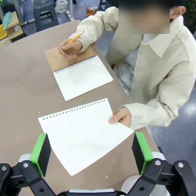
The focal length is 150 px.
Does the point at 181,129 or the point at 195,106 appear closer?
the point at 181,129

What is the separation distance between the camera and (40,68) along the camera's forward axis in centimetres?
60.8

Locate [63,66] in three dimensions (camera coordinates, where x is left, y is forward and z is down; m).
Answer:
(0.150, 0.615, -0.135)

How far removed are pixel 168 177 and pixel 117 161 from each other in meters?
0.416

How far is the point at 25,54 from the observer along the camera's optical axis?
2.094 feet

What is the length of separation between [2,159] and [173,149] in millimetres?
1508

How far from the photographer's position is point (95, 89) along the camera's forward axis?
1.904ft

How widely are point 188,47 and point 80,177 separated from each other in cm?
57.0

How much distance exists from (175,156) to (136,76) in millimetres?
1196

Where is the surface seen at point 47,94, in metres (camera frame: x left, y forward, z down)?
(0.196, 0.560, -0.014)

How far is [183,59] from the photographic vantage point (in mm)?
429

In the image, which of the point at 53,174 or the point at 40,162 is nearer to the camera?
the point at 40,162

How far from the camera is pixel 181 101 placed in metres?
0.495

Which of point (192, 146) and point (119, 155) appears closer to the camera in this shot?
point (119, 155)

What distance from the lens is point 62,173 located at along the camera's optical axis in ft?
1.467

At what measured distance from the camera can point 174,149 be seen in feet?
4.459

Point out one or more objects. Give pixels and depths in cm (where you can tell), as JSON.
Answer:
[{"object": "counter", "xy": [15, 81], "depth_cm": 57.7}, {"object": "sheet", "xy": [84, 137]}]

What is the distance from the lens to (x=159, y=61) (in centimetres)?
50.0
